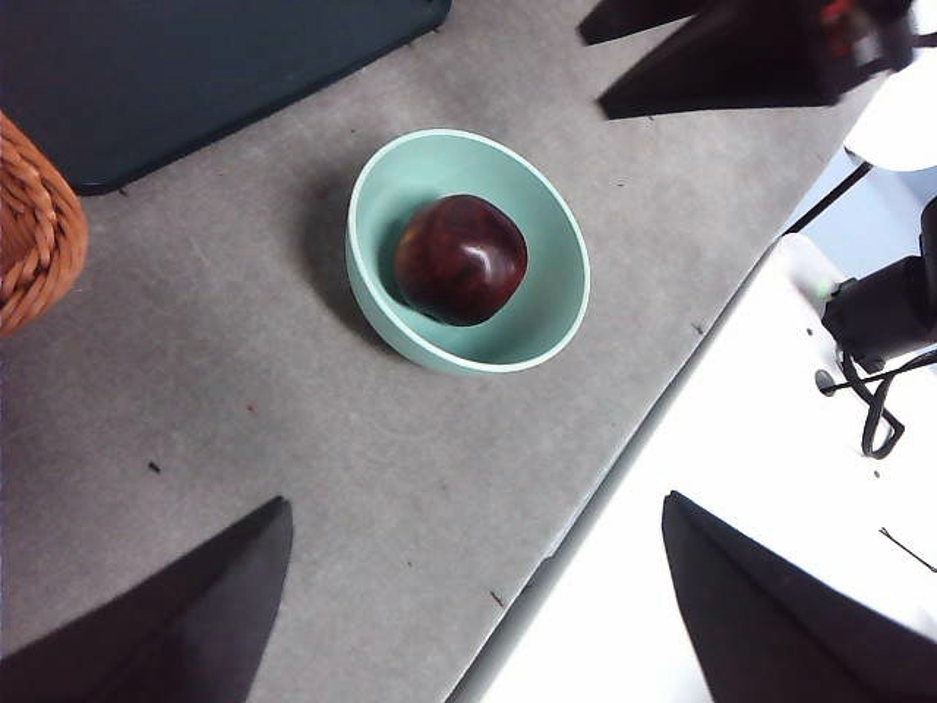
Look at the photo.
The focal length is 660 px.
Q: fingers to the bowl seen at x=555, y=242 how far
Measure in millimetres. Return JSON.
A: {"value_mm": 234}
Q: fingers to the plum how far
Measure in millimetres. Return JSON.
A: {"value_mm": 187}
